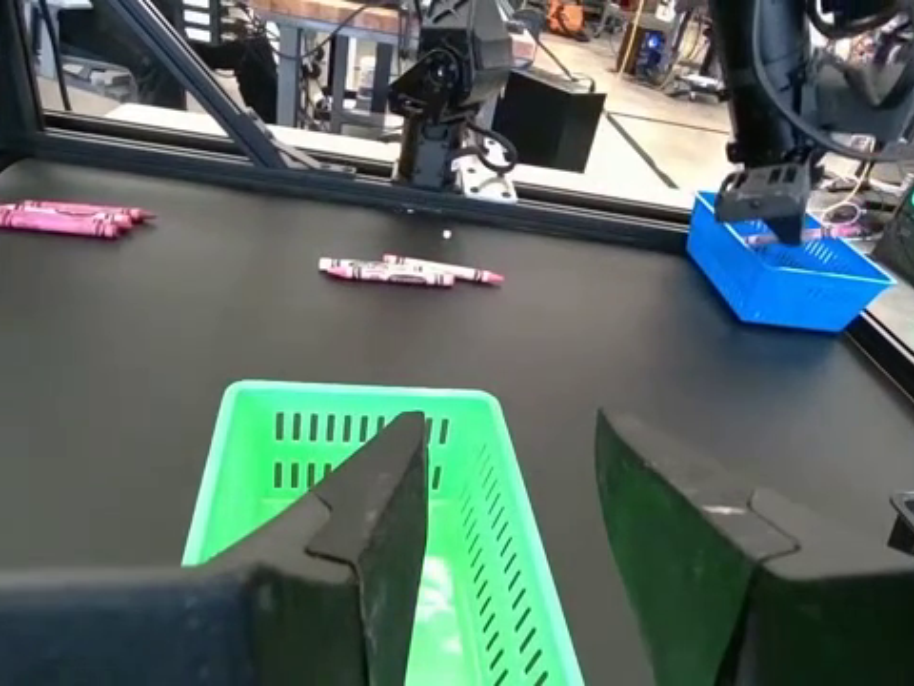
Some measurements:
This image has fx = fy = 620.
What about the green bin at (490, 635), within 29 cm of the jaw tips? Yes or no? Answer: yes
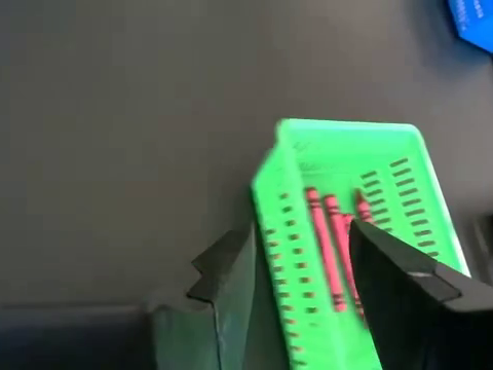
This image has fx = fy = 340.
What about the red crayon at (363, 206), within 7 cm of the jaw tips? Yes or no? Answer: no
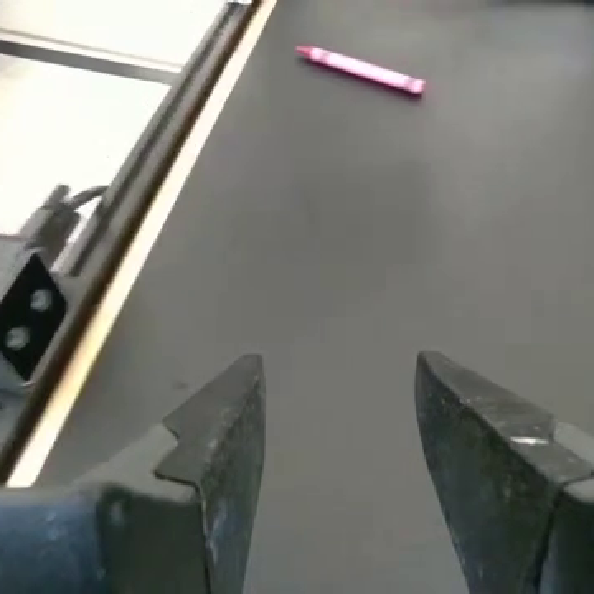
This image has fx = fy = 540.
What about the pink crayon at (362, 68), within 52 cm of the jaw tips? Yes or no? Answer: yes
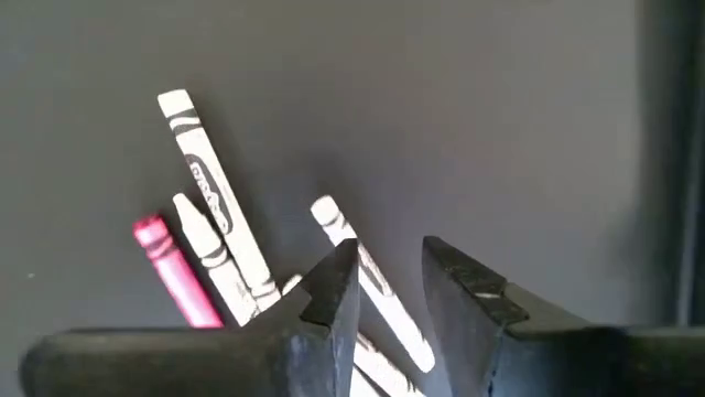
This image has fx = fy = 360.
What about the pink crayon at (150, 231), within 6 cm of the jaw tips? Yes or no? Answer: no
